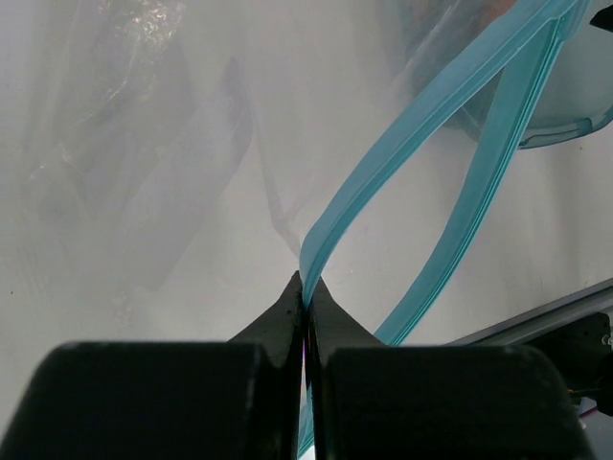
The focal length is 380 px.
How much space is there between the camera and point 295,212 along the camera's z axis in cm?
34.7

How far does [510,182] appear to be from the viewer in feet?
1.465

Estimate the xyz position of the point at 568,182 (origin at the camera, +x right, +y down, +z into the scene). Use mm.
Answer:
(345, -60, 486)

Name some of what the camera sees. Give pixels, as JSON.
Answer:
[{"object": "clear zip-top bag", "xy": [144, 144]}]

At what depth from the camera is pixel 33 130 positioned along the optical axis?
0.266 metres

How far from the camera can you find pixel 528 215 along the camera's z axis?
0.460m

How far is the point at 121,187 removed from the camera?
29.0 centimetres

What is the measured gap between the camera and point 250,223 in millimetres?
332

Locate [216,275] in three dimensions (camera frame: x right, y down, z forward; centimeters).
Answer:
(-7.9, 4.1, 32.3)

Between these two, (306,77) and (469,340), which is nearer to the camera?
(306,77)

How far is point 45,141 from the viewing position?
269 millimetres

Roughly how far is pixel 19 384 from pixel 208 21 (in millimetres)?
319

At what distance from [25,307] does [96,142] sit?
0.132 meters

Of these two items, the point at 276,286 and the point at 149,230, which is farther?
the point at 276,286

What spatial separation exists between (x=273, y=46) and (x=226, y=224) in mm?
165

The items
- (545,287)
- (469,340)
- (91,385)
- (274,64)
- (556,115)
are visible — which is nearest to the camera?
(91,385)

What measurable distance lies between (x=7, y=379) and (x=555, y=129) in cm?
51.0

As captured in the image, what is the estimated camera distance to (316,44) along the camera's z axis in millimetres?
349
